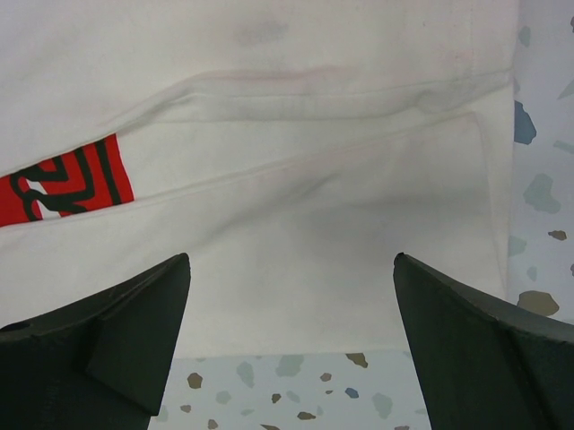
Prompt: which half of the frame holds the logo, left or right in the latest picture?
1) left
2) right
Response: 1

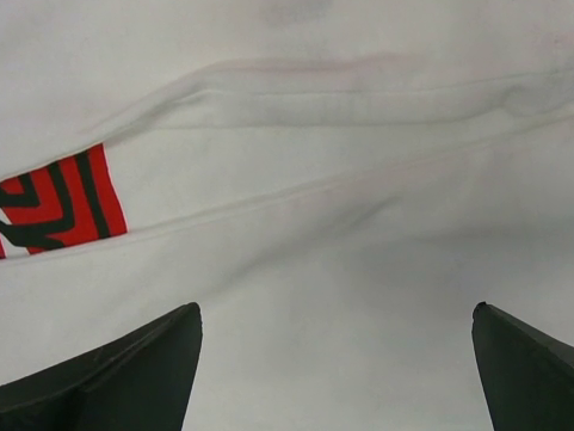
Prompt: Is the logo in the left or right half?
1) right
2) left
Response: 2

